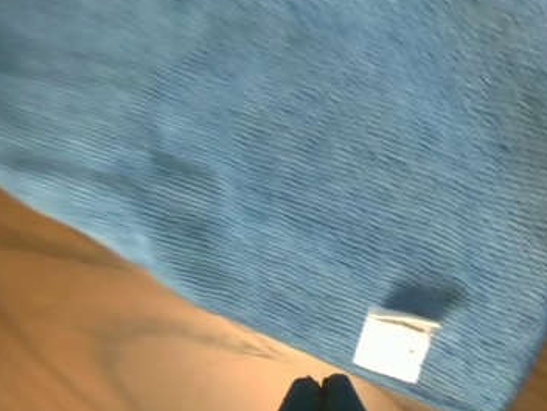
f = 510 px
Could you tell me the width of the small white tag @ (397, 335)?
From the image, the width of the small white tag @ (397, 335) is estimated at 0.023 m.
